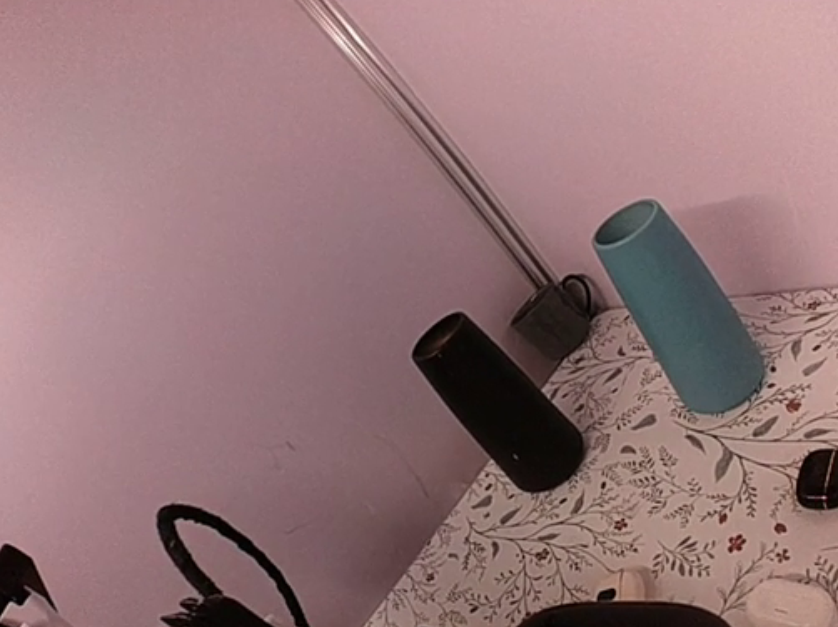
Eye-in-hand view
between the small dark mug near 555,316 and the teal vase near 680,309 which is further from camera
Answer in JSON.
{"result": "small dark mug"}
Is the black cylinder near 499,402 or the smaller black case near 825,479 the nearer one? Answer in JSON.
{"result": "smaller black case"}
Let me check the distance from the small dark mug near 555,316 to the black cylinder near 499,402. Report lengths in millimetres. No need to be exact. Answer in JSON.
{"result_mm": 280}
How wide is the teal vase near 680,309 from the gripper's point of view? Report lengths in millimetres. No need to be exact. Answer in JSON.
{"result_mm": 85}
